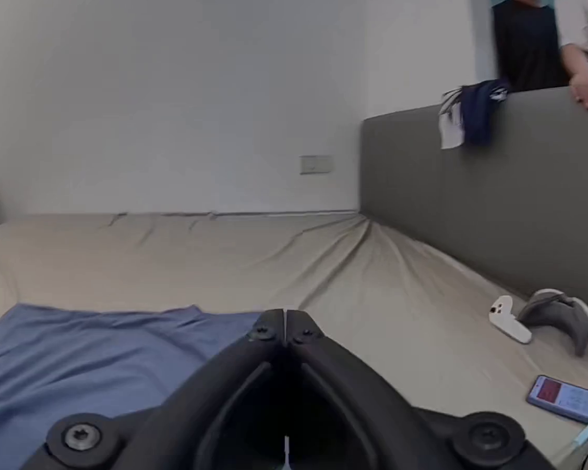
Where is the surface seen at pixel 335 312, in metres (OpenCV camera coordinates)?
(0.096, 0.180, 0.671)

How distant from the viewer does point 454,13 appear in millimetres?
688

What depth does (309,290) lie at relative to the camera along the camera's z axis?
785mm

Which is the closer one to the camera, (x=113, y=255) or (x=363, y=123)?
(x=113, y=255)

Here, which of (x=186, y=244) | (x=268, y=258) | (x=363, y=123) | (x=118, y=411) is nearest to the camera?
(x=118, y=411)

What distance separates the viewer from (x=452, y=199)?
2.706ft

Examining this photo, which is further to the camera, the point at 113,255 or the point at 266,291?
the point at 113,255

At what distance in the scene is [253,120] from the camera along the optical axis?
1427 mm

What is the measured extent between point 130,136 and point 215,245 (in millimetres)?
771

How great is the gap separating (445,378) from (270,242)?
0.879 meters

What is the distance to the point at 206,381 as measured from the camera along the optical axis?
0.231ft

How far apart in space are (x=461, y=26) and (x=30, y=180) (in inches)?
85.86

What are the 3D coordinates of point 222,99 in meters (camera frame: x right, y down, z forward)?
(-0.367, -0.681, 1.367)

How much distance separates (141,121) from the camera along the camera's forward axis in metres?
1.307

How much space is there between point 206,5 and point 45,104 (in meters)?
1.069

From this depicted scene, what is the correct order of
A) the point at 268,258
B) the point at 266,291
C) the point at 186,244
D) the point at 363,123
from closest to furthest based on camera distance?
the point at 266,291
the point at 268,258
the point at 186,244
the point at 363,123

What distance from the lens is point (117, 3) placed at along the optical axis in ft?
3.531

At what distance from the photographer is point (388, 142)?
1164mm

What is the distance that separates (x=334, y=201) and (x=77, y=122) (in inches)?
59.14

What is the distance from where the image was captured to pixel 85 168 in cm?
130.1

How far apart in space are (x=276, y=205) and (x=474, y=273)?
1052 millimetres

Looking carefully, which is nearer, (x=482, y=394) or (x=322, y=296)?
(x=482, y=394)

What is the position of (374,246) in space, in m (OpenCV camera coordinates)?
(0.301, 0.048, 1.090)
